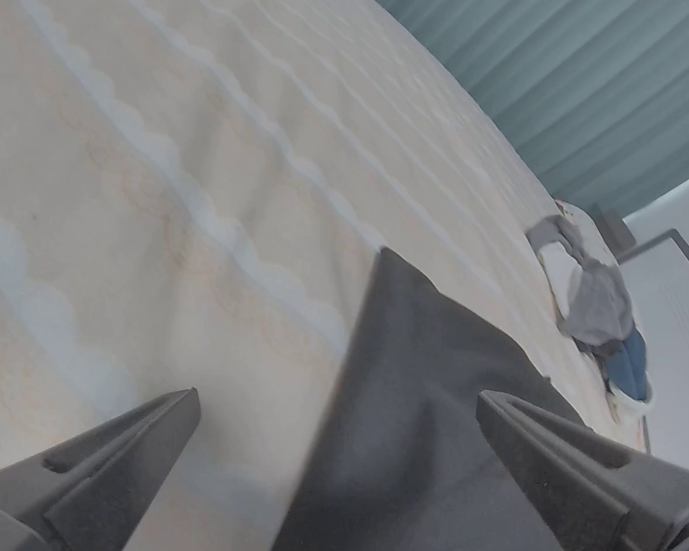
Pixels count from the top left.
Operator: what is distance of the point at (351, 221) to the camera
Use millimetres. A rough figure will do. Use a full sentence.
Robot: In camera coordinates, the point at (351, 221) has a depth of 183 mm.
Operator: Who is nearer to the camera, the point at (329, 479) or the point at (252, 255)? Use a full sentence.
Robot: Of the point at (329, 479) and the point at (252, 255), the lower depth value goes to the point at (329, 479).
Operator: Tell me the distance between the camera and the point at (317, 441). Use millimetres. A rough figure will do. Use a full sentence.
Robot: Seen from the camera, the point at (317, 441) lies at a depth of 111 mm.
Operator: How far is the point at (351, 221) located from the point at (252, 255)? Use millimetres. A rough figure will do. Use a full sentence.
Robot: Going straight from the point at (351, 221) to the point at (252, 255) covers 74 mm.
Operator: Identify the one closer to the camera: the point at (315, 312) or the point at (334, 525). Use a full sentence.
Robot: Out of the point at (315, 312) and the point at (334, 525), closest to the camera is the point at (334, 525).
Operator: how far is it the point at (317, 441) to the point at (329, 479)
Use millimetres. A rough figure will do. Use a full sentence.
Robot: The point at (317, 441) and the point at (329, 479) are 16 mm apart.
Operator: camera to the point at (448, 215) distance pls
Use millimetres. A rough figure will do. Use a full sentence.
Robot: The point at (448, 215) lies at roughly 281 mm from the camera.
